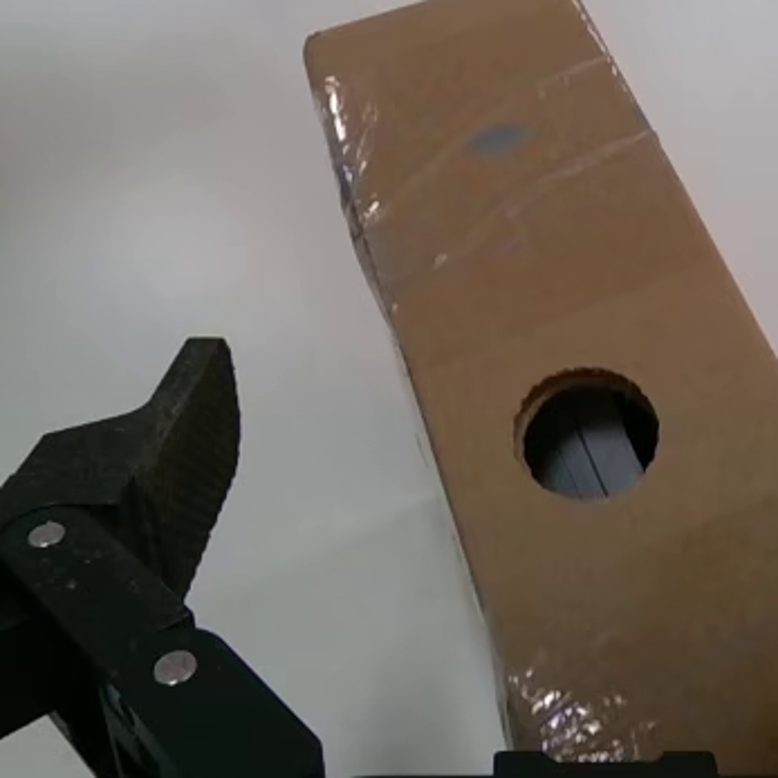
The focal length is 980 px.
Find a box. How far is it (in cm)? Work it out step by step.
Position in the image: (588, 285)
Endpoints: (431, 445), (765, 340)
Span in the image = sqrt((765 - 431)^2 + (445 - 340)^2) = 350 px
Actual span: about 5.0 cm
Distance = focal length * actual span / span in the image = 980 * 5.0 / 350 = 14.0 cm
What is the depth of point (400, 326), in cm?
14.6
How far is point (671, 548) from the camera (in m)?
0.130
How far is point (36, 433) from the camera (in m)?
0.416
